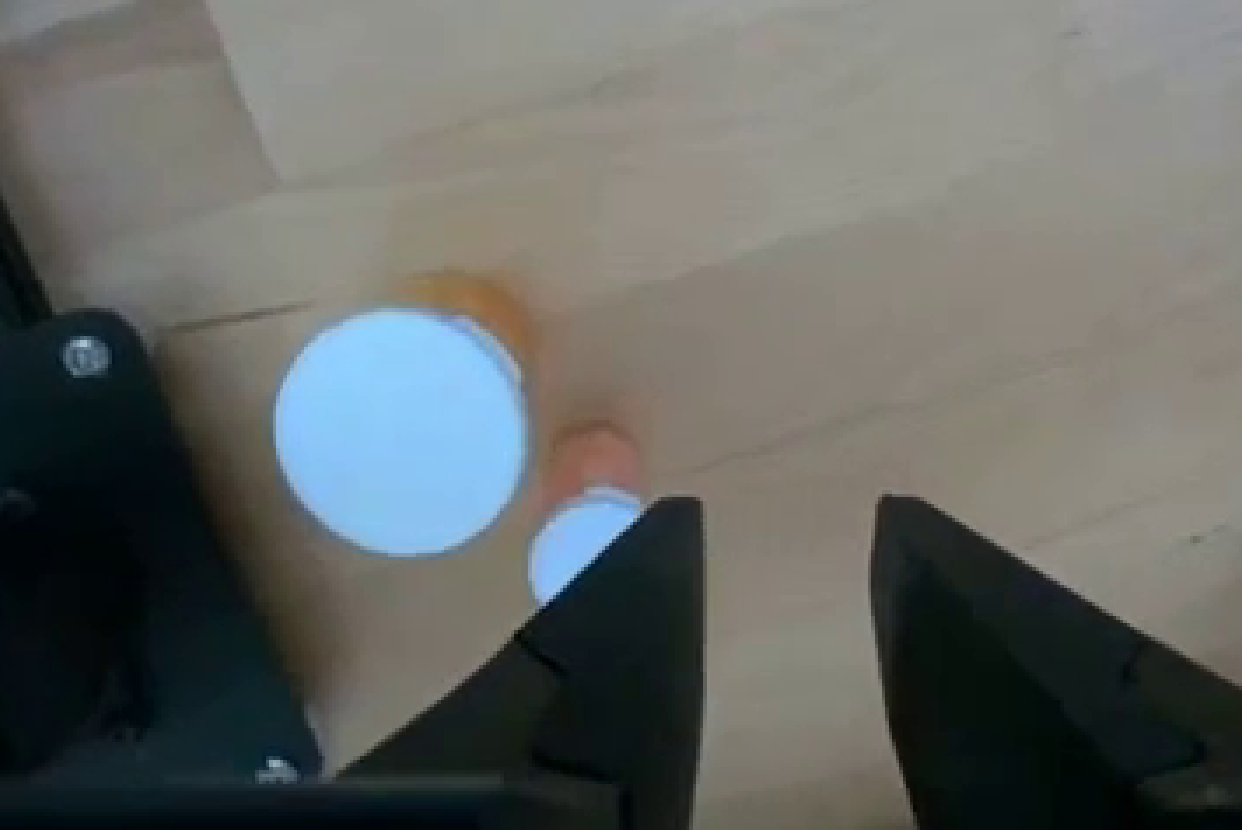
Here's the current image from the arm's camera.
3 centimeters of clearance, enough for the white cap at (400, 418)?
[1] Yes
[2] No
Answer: [2]
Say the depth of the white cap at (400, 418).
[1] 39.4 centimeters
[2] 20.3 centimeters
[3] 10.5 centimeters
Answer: [2]
